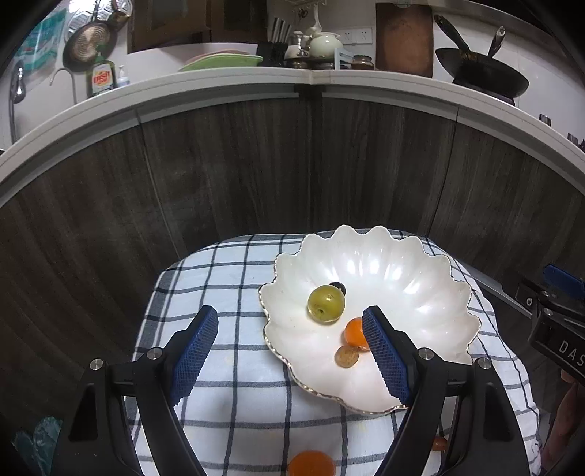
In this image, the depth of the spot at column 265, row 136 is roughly 19.2 in.
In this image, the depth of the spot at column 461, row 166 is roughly 13.4 in.
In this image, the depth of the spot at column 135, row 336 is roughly 16.9 in.
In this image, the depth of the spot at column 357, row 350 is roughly 9.5 in.
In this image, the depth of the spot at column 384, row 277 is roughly 13.4 in.
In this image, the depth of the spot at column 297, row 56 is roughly 31.0 in.
